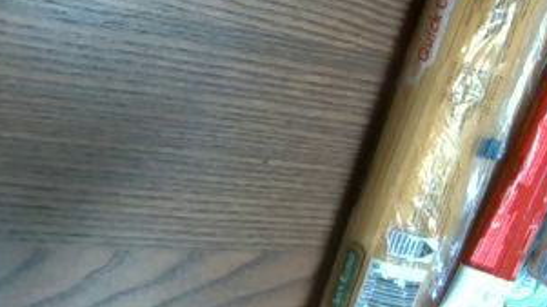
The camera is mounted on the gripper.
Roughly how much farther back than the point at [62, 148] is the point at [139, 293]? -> 3.1 cm.
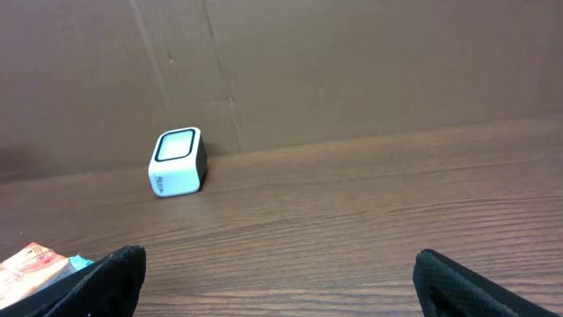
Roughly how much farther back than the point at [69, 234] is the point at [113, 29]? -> 9.4 cm.
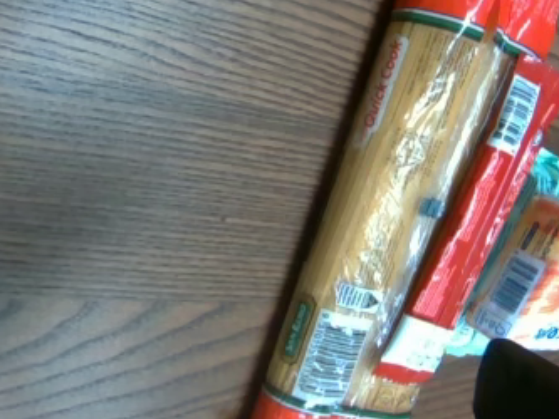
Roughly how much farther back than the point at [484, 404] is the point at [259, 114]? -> 13.6 cm.
